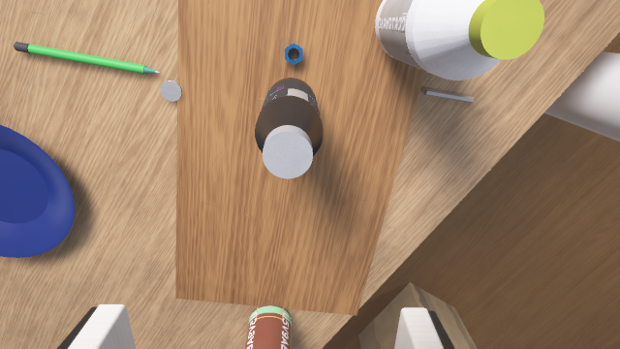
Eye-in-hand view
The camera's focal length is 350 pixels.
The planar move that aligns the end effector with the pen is 18.3 centimeters left and 5.7 centimeters up.
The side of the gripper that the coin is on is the left.
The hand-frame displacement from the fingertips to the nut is 0.3 centimeters right, 5.5 centimeters up and 24.8 centimeters forward.
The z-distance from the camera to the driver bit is 33.8 centimeters.
